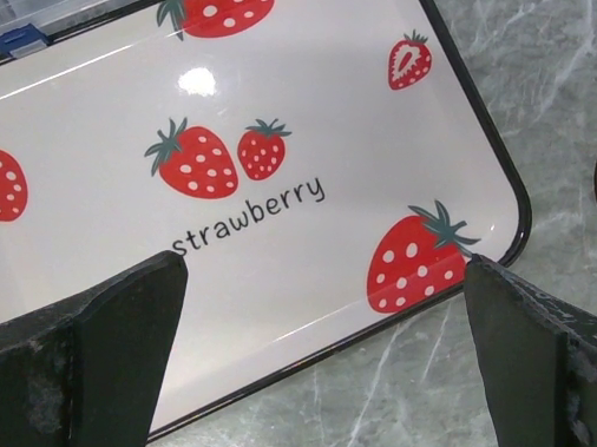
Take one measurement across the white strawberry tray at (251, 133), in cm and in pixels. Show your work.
Actual span ≈ 26.7 cm
Edges: (137, 3), (301, 364)
Span in pixels = √((301 - 137)² + (364 - 3)²) = 397 px
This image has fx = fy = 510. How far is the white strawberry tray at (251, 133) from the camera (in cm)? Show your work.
Depth = focal length × actual span / span in pixels = 510 × 26.7 / 397 = 34.3 cm
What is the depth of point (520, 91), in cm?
37.2
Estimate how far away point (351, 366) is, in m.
0.343
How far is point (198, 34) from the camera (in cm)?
35.5
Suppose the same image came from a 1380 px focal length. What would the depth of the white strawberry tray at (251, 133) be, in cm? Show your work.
Depth = focal length × actual span / span in pixels = 1380 × 26.7 / 397 = 92.8 cm
